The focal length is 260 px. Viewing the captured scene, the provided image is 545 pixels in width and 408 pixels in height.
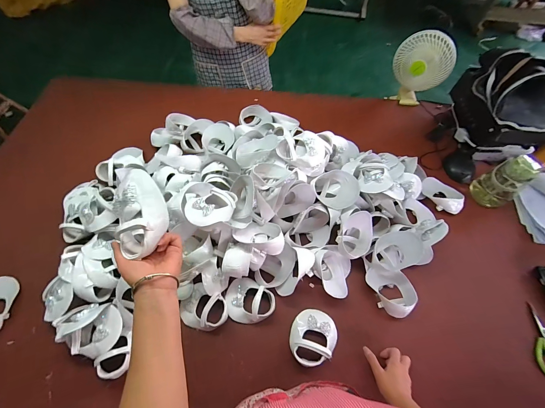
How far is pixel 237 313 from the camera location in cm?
69.7

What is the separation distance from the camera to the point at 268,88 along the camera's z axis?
1.297 metres

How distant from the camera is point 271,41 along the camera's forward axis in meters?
1.105

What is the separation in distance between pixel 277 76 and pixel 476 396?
8.208 ft

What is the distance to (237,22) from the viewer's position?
99.5 cm

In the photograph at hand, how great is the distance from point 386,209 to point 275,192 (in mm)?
348

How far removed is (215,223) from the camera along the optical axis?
25.76 inches

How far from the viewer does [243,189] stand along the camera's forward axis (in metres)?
0.762

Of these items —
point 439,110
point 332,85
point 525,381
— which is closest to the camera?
point 525,381

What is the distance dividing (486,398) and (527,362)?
5.97 inches

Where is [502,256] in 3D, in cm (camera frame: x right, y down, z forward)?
(74.4, 16.8, 82.6)

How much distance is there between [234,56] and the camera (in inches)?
43.38

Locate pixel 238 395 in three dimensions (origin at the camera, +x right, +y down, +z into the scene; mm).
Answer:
(-85, 476, 634)

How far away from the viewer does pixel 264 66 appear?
1.201m

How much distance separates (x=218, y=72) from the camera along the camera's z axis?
1.167m

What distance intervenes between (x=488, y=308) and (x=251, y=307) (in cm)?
68.1

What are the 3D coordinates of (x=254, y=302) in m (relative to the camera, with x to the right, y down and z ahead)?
(-0.049, 0.265, 0.687)

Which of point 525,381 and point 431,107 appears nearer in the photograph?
point 525,381

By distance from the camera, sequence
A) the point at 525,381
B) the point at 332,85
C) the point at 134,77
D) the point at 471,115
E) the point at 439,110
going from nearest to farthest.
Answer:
the point at 525,381
the point at 471,115
the point at 439,110
the point at 134,77
the point at 332,85

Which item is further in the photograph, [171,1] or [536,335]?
[171,1]

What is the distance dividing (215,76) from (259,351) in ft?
3.727

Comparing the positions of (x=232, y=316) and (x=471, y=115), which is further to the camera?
(x=471, y=115)

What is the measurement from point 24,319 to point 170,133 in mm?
720
